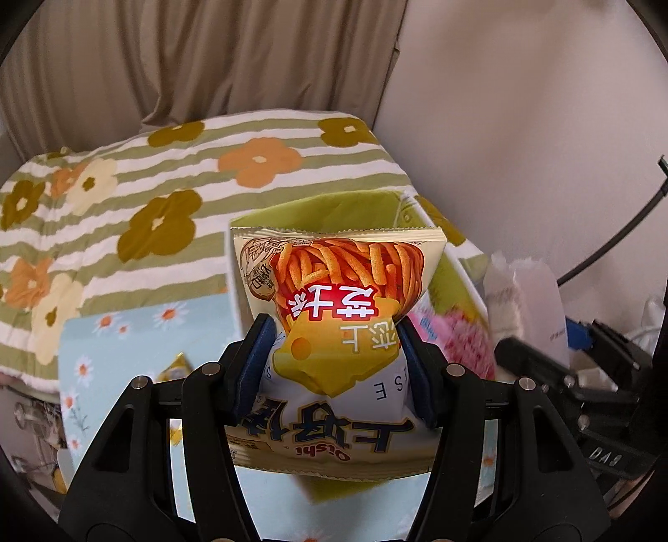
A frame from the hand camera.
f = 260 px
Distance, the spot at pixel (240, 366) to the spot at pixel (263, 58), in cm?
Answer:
129cm.
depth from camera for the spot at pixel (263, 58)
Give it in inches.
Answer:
35in.
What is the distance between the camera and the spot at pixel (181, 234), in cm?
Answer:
62cm.
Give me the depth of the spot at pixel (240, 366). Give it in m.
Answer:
0.07m.
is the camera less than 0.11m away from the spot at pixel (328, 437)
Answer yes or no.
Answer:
Yes.
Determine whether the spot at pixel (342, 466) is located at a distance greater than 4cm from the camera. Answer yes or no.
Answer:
Yes.
